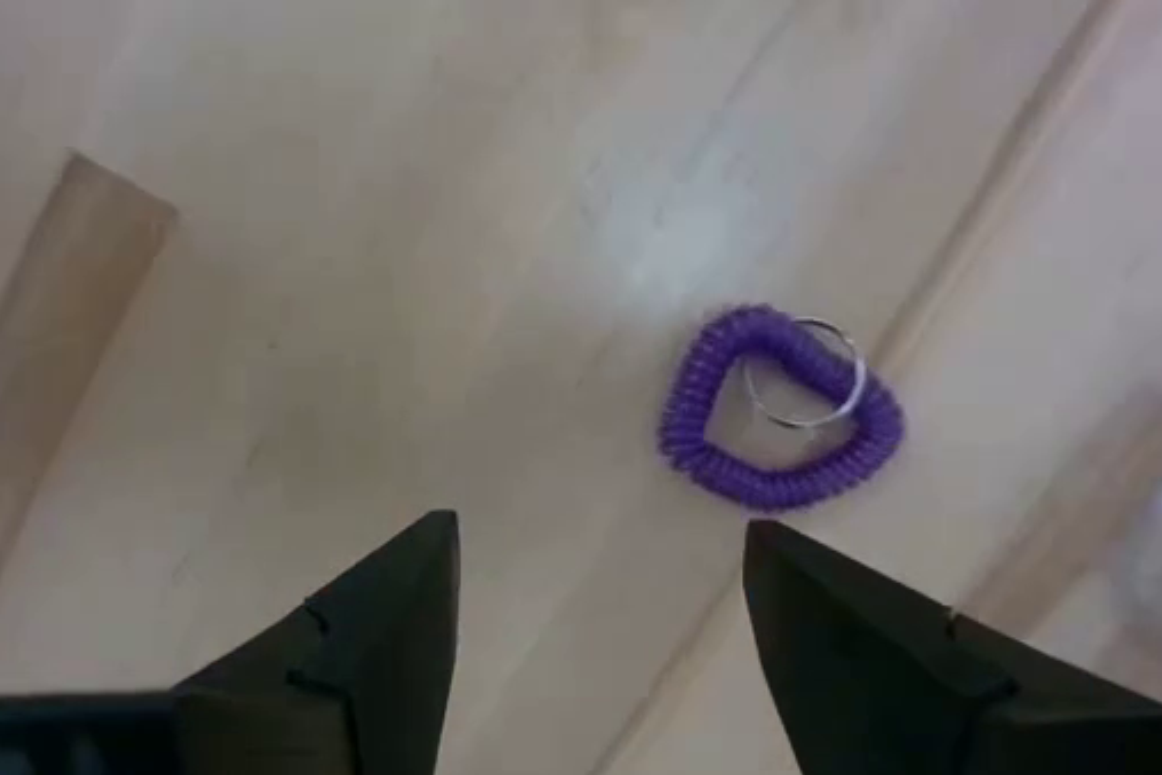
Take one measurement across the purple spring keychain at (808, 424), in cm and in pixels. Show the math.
Physical size ≈ 5.2 cm
Edges: (682, 370), (888, 459)
Size in pixels = √((888 − 682)² + (459 − 370)²) = 224 px
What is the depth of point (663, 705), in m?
0.181
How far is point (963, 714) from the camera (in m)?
0.060
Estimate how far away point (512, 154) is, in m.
0.149
